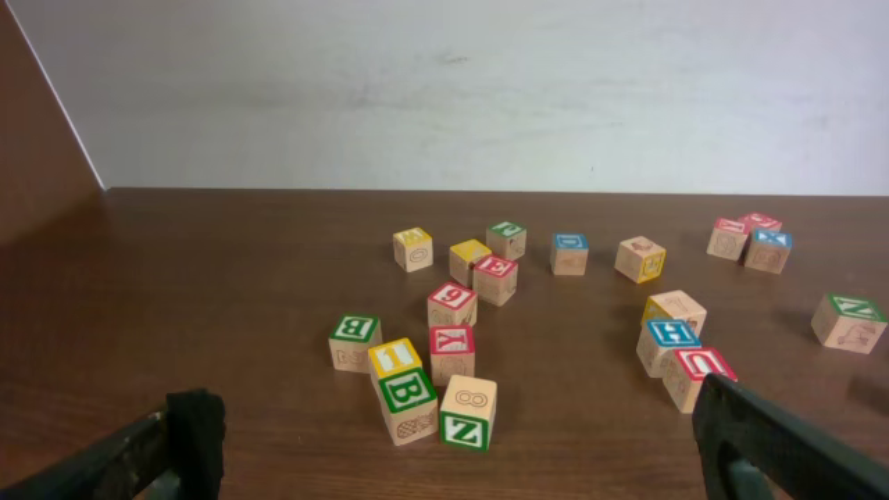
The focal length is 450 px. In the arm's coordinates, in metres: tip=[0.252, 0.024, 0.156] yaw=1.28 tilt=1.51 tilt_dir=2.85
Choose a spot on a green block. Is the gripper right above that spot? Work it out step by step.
Green block: pixel (464, 429)
Spot straight below the gripper: below the picture
Offset right in the picture: about 0.011 m
Offset up in the picture: about 0.114 m
Picture right, in the arm's axes = (cos(yaw), sin(yaw)) = (cos(1.28), sin(1.28)) = (0.287, 0.958)
Picture up, in the arm's axes = (-sin(yaw), cos(yaw)) = (-0.958, 0.287)
Move = offset right * picture right + offset up * picture up = 0.011 * (0.287, 0.958) + 0.114 * (-0.958, 0.287) = (-0.106, 0.043) m
Target = tip + move = (0.252, 0.024) + (-0.106, 0.043) = (0.146, 0.067) m
Length of the move = sqrt((-0.106)^2 + 0.043^2) = 0.114 m
Lined up (within 0.02 m)? 0.114 >= 0.02, so no
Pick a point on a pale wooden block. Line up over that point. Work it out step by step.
Pale wooden block: pixel (470, 396)
Spot straight below the gripper: below the picture
Offset right in the picture: about 0.014 m
Offset up in the picture: about 0.127 m
Picture right, in the arm's axes = (cos(yaw), sin(yaw)) = (cos(1.28), sin(1.28)) = (0.287, 0.958)
Picture up, in the arm's axes = (-sin(yaw), cos(yaw)) = (-0.958, 0.287)
Move = offset right * picture right + offset up * picture up = 0.014 * (0.287, 0.958) + 0.127 * (-0.958, 0.287) = (-0.118, 0.050) m
Target = tip + move = (0.252, 0.024) + (-0.118, 0.050) = (0.134, 0.074) m
Length of the move = sqrt((-0.118)^2 + 0.050^2) = 0.128 m
Lined up before moving (within 0.02 m)? 0.128 >= 0.02, so no
